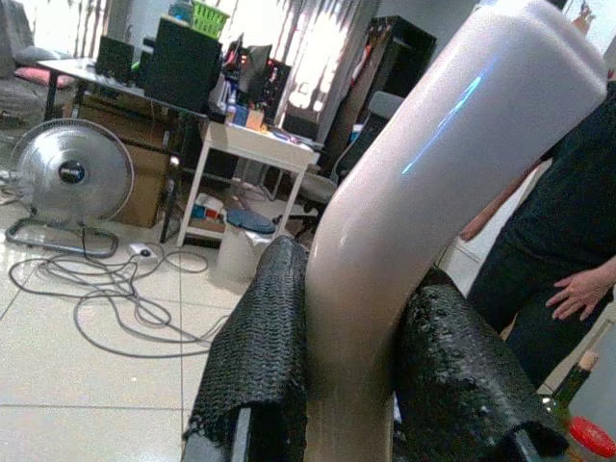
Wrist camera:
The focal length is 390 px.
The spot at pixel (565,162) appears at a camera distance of 38.0 inches.
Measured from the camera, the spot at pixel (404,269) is 2.7 inches away.
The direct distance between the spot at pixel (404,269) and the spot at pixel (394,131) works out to 1.0 inches.
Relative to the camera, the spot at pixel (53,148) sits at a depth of 57.7 inches.
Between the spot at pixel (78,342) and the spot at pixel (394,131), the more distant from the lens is the spot at pixel (78,342).
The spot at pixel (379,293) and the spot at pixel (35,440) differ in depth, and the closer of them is the spot at pixel (379,293).
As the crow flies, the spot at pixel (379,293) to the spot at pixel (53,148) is 68.1 inches.
